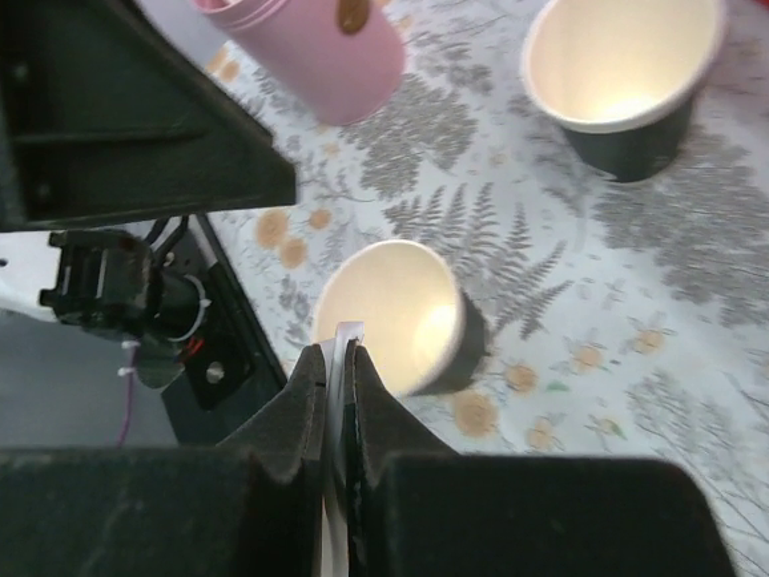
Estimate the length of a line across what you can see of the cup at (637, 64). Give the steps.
Physical span ≈ 8.7 cm
Opposite edges: (534, 23), (698, 89)
Span in pixels = √((698 - 534)² + (89 - 23)²) = 177 px
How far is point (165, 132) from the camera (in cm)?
14.5
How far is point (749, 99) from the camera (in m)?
0.308
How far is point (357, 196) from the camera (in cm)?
45.0
